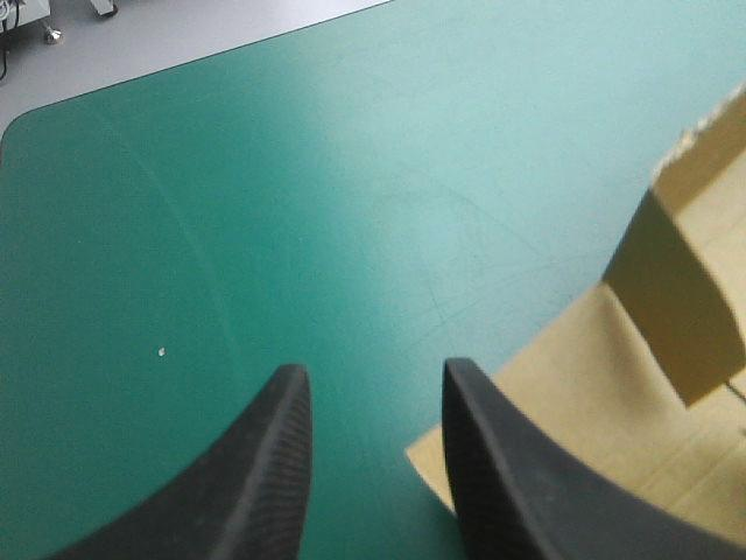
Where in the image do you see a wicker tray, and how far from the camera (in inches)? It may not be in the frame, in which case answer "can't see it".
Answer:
can't see it
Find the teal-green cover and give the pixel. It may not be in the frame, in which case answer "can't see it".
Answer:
(293, 175)
